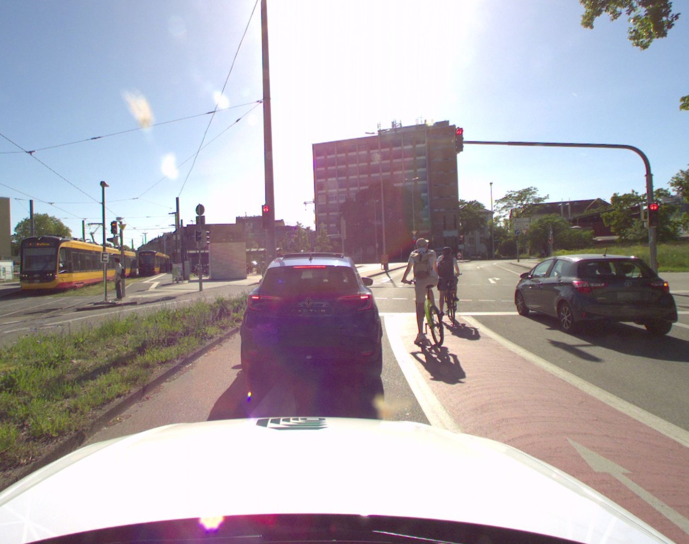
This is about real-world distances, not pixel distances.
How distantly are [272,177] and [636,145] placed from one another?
13007 mm

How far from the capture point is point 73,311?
13.5 m

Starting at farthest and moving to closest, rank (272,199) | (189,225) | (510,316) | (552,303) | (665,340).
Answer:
(189,225) > (272,199) > (510,316) > (552,303) > (665,340)

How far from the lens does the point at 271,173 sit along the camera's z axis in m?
14.2

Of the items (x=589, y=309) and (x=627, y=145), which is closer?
(x=589, y=309)

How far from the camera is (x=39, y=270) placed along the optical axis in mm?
22000

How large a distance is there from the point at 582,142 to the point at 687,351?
11.1m

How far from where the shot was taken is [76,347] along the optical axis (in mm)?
6244

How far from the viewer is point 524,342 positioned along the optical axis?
7.97 meters

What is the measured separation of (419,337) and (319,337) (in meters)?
3.10

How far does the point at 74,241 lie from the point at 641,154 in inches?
1158

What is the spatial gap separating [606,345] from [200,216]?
18803 mm

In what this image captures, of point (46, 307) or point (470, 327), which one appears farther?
point (46, 307)

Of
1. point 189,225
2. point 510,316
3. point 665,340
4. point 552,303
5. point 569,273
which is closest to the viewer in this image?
point 665,340

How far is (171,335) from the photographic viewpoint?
678cm

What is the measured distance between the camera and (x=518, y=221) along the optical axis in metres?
53.7

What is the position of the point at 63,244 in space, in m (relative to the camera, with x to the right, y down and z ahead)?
(-16.98, -1.62, 23.24)

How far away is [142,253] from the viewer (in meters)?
51.8

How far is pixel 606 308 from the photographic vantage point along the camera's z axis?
839 centimetres

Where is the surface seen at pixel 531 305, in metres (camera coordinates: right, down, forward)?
(4.45, 0.80, 11.30)

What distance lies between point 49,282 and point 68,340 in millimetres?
19864

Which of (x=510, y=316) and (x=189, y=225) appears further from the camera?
(x=189, y=225)

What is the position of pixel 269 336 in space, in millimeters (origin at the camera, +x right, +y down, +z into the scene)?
(-947, 757, 5028)
